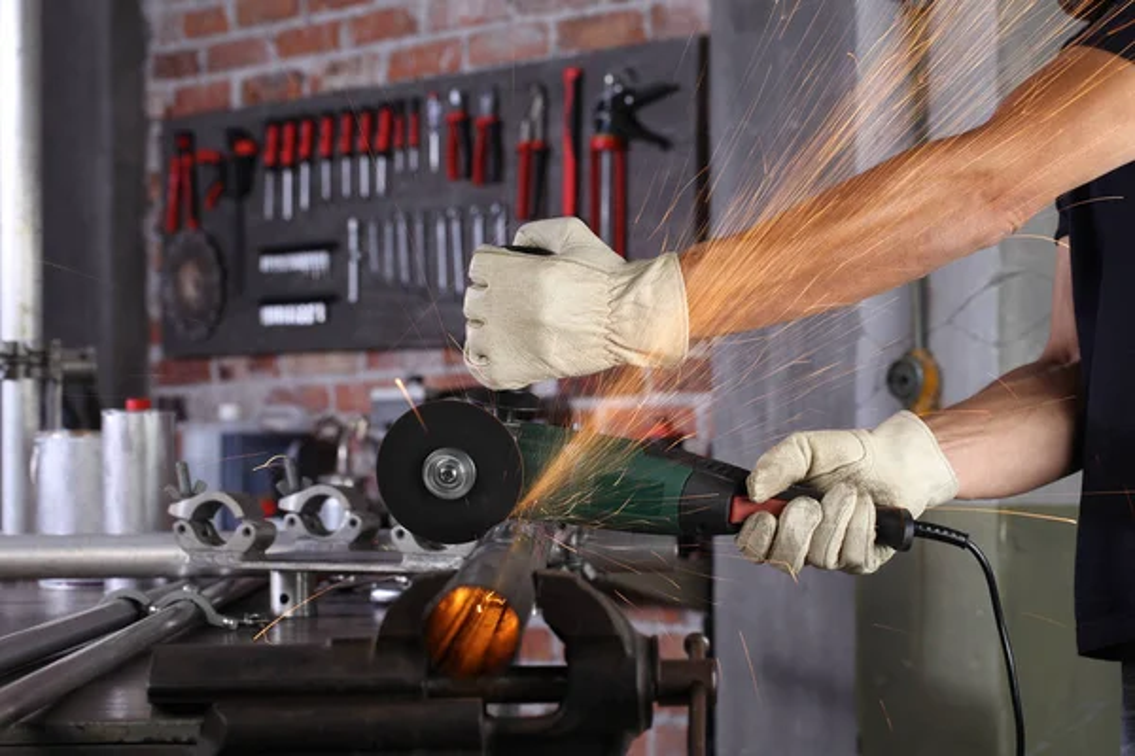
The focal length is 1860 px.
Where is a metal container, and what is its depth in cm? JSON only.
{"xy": [137, 469], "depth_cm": 201.2}
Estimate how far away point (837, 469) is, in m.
1.681
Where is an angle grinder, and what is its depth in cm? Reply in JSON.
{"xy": [564, 479], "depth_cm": 151.7}
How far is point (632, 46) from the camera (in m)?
2.714
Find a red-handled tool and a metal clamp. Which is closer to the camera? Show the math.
Red-handled tool: pixel (615, 154), depth ~ 266.4 cm
Metal clamp: pixel (205, 515), depth ~ 174.3 cm
Comparison: 174.3 < 266.4
Closer: metal clamp
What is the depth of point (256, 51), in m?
3.204
